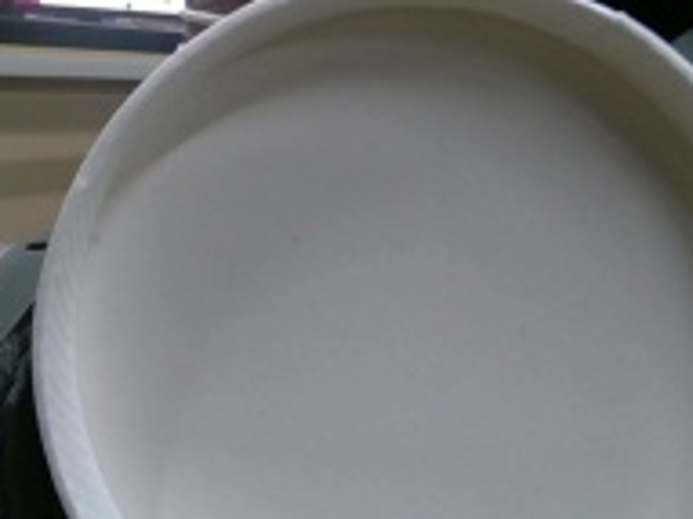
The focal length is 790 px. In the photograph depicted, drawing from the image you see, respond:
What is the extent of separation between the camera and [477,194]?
0.086 meters

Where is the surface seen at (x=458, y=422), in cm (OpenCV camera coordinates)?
(1.2, 1.7, 8.5)

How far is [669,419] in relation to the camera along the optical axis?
0.082 m

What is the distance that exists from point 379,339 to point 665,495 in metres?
0.033

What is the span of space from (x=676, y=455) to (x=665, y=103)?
36 mm

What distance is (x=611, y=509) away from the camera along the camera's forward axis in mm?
81

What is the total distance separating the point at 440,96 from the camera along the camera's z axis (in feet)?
0.281

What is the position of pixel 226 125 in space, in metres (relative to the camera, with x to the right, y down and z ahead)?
(-0.013, -0.014, 0.084)

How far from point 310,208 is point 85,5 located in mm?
2124

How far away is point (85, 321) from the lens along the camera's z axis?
0.079 meters

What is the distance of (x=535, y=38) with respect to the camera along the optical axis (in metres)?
0.083

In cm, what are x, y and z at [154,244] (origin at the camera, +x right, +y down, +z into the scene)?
(-2.0, -0.2, 8.3)

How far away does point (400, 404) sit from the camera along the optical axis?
8.5 cm

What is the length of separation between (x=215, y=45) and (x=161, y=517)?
0.048 m

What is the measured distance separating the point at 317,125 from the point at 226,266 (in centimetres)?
1.8

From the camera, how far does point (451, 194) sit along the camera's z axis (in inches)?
3.40

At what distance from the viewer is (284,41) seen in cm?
8.2

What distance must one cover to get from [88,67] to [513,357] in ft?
5.509
